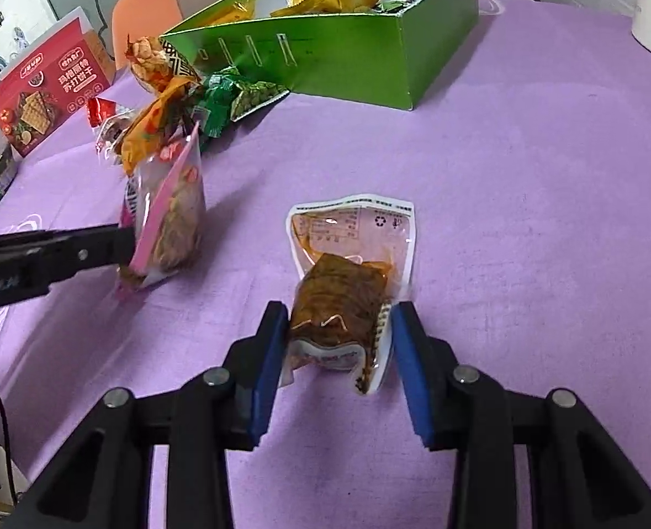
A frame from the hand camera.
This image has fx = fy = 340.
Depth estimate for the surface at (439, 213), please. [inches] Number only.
6
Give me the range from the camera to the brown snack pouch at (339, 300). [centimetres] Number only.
11
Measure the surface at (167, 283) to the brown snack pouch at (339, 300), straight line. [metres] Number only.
0.11
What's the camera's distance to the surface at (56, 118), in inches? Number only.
16
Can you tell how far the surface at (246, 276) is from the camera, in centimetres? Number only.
17
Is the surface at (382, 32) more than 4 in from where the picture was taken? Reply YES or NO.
YES
